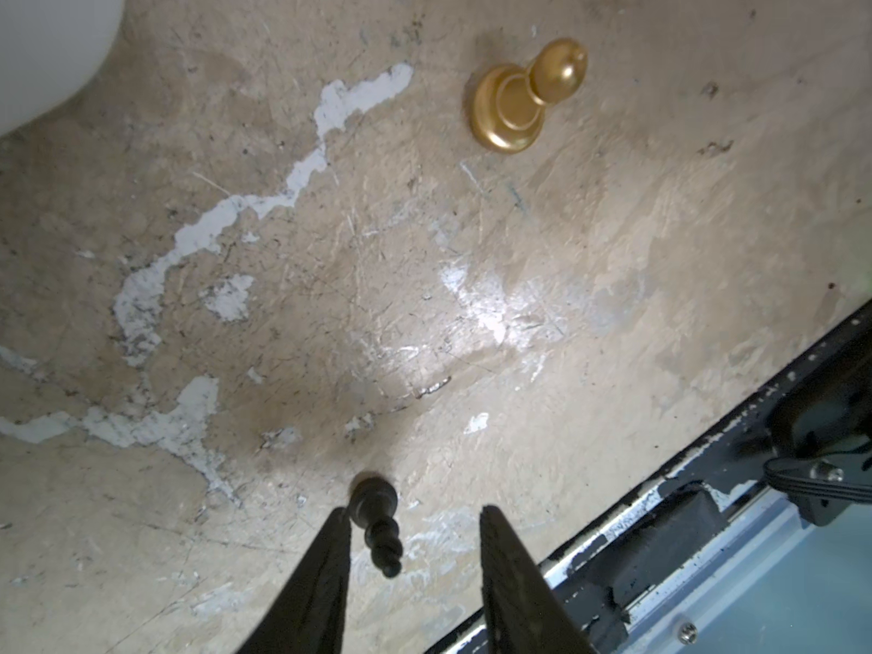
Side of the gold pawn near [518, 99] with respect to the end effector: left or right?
Right.
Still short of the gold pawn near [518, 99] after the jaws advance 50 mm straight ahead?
Yep.
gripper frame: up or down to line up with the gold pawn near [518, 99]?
Up.
